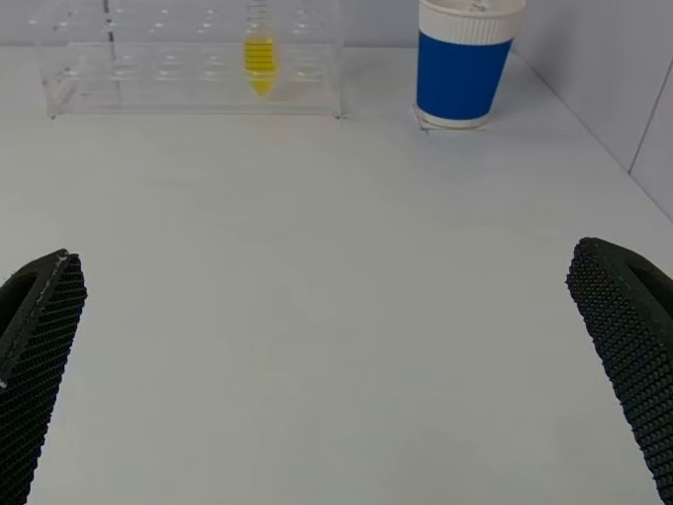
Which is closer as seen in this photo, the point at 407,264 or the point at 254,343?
the point at 254,343

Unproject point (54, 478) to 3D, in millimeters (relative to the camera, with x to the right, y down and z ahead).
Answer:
(-110, 88, 238)

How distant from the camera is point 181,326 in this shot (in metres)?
0.314

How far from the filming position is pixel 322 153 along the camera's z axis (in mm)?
477

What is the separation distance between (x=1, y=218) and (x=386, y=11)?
43.8cm

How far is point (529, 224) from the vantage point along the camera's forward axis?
1.358 ft

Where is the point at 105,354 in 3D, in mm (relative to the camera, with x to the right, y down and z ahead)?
(-110, 48, 295)

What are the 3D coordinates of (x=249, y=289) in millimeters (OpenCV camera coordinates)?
(-47, 20, 342)

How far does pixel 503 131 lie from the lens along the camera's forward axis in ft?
1.723

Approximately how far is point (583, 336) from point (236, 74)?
1.103 ft

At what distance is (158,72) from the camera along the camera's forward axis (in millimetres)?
524

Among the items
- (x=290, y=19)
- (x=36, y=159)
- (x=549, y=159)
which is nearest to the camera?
(x=36, y=159)

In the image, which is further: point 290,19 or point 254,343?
point 290,19

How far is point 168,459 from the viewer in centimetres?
24.9

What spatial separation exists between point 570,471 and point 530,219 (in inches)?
7.57

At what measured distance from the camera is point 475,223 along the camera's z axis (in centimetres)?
41.0

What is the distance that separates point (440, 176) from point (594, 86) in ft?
0.534

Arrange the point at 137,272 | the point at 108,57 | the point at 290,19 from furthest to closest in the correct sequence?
the point at 290,19 > the point at 108,57 > the point at 137,272

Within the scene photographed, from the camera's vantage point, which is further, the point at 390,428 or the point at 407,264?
the point at 407,264

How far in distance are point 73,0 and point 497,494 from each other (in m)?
0.570

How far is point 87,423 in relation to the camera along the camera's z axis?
0.261m

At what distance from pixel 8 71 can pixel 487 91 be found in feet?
1.396

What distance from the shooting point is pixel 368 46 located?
2.231ft
